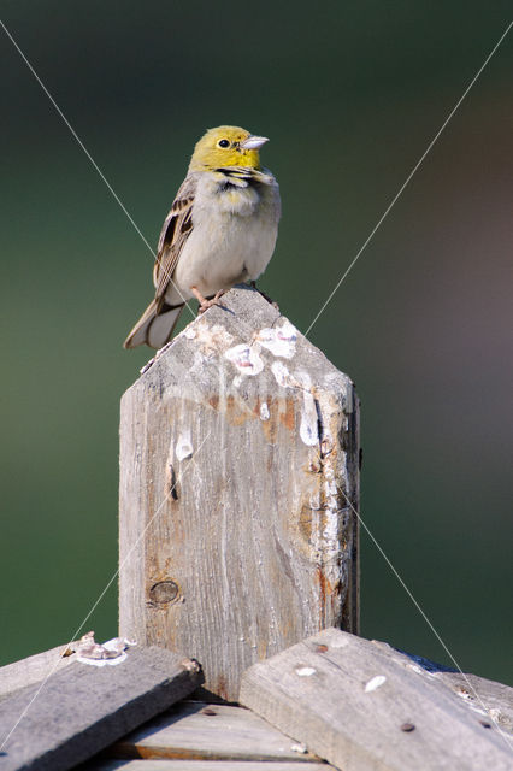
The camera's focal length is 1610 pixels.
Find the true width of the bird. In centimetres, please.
6.4 cm
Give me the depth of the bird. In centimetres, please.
92.3 cm
